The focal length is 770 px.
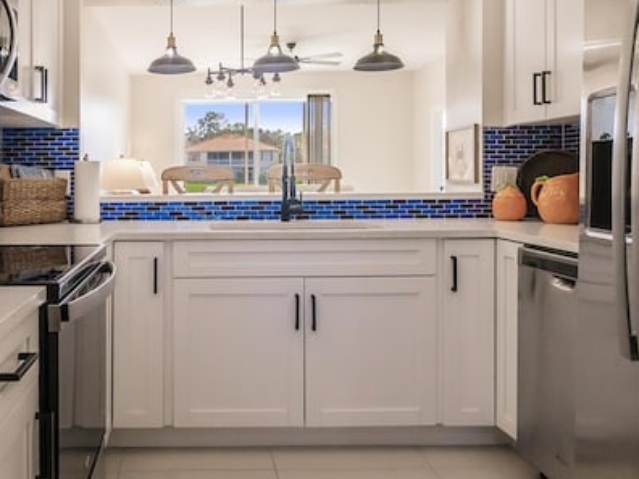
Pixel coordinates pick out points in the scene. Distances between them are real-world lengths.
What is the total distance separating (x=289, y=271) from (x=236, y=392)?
52 cm

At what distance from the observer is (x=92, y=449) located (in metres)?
1.89

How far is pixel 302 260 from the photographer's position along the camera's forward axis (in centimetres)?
305

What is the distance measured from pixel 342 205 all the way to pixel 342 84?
6.71 m

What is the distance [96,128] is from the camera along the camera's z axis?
534 centimetres

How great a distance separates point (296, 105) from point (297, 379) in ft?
24.5

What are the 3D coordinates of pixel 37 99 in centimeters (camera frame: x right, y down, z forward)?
(-106, -53, 293)

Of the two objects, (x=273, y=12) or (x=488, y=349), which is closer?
(x=488, y=349)

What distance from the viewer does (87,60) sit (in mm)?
4568

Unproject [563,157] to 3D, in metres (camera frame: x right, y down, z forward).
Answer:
(1.09, -0.37, 3.43)

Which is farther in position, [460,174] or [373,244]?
[460,174]

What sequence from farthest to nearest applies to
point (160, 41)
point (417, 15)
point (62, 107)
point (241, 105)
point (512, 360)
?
point (241, 105) > point (160, 41) > point (417, 15) > point (62, 107) > point (512, 360)

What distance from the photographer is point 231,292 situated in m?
3.03

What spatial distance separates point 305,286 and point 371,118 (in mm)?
7301

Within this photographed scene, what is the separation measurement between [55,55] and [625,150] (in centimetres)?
247

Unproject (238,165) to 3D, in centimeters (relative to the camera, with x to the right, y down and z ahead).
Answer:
(-106, -97, 1011)

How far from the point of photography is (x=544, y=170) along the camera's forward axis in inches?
135

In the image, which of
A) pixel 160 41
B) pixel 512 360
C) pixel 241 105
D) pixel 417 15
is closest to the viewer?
pixel 512 360

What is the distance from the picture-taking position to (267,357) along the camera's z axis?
3.04 meters

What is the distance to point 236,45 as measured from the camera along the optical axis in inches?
324

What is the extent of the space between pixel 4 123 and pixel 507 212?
2.19 meters

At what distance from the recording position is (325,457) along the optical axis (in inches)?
118

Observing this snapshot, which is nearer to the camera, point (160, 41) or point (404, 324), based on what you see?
point (404, 324)
